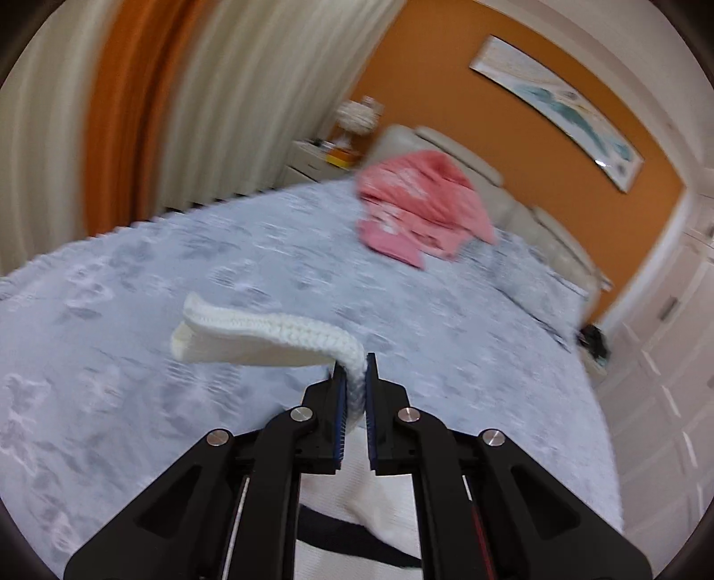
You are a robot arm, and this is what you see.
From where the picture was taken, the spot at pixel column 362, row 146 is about 187 centimetres away.
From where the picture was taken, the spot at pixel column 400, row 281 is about 80 centimetres away.
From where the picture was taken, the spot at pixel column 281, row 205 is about 82 centimetres away.
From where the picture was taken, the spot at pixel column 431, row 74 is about 148 centimetres away.
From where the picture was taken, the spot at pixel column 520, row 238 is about 133 centimetres away.
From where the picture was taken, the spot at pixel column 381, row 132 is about 180 centimetres away.
